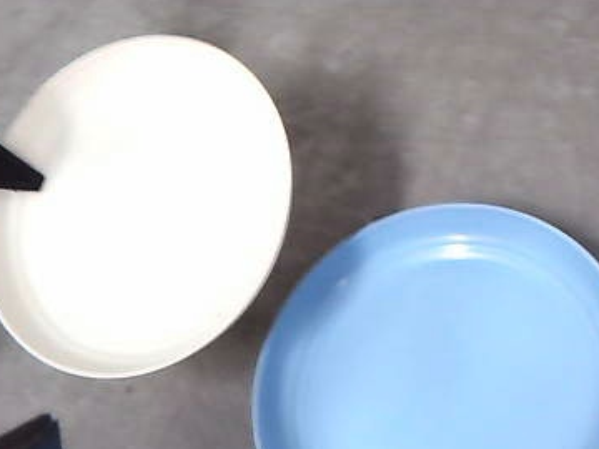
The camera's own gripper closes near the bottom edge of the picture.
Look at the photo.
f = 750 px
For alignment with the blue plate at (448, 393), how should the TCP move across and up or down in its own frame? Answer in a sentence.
The gripper should go 0.058 meters right and 0.136 meters down.
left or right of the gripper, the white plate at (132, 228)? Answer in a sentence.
For the white plate at (132, 228), it's left.
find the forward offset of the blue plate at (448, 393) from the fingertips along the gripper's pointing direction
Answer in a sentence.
It's 0.236 meters.
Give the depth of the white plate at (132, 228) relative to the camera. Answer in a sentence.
The depth is 0.452 meters.
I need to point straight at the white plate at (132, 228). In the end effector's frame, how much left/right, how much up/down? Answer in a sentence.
Move 0.123 meters left and 0.075 meters down.
